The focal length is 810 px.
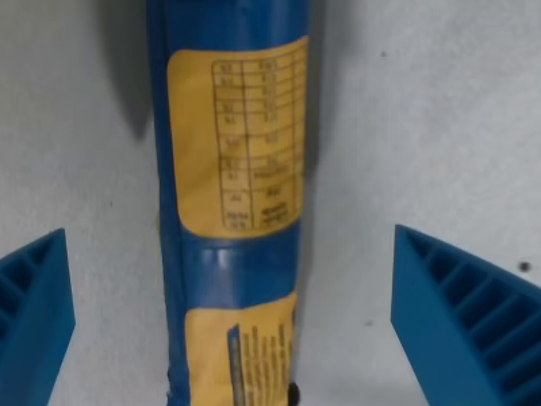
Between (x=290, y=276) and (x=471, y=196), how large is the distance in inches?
2.42

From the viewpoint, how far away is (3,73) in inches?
8.64

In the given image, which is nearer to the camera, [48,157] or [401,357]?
[48,157]

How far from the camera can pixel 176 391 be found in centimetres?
24.0

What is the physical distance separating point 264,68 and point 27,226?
9.2cm

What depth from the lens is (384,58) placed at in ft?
0.74

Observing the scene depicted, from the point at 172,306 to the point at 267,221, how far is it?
42 mm

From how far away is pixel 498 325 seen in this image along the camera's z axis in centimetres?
12.0

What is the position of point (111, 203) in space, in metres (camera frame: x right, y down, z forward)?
(-0.046, 0.000, 0.237)

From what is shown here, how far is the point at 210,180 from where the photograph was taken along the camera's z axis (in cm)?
20.6

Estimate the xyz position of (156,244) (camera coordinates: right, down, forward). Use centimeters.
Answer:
(-3.4, 1.2, 24.4)

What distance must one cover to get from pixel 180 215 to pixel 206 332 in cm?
3.4

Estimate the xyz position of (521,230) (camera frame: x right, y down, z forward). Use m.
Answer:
(0.075, 0.008, 0.250)

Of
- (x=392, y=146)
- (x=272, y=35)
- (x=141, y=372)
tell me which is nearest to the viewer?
(x=272, y=35)

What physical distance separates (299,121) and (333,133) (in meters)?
0.03

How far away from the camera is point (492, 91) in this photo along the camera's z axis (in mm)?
230

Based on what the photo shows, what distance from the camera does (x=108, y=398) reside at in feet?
0.88

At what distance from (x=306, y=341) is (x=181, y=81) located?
104 mm

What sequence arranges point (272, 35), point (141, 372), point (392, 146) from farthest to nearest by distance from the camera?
point (141, 372) > point (392, 146) > point (272, 35)

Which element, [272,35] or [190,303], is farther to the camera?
[190,303]

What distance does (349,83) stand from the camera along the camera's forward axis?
0.23 m

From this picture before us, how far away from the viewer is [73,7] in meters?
0.21

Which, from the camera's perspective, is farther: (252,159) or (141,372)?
(141,372)
